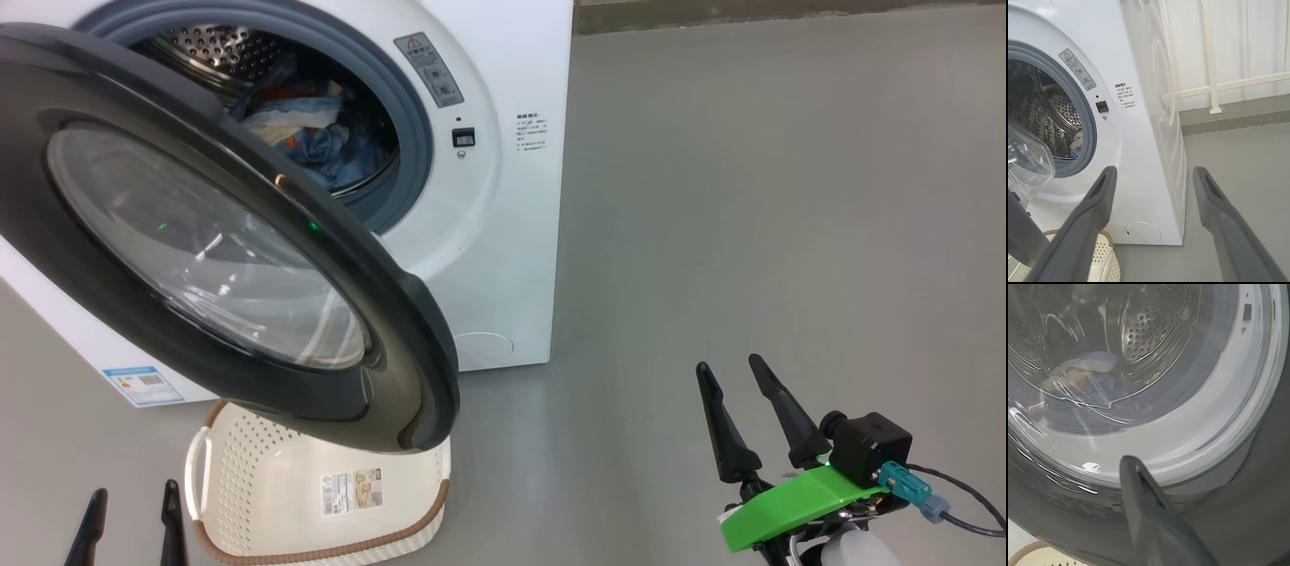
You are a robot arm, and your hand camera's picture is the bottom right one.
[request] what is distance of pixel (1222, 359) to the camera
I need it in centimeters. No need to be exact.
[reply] 43
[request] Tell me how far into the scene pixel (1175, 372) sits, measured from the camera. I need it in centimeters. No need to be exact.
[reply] 43
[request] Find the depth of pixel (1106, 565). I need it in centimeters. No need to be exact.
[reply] 36
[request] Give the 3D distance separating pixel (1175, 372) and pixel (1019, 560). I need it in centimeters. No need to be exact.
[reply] 34
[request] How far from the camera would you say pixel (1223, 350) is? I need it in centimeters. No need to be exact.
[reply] 42
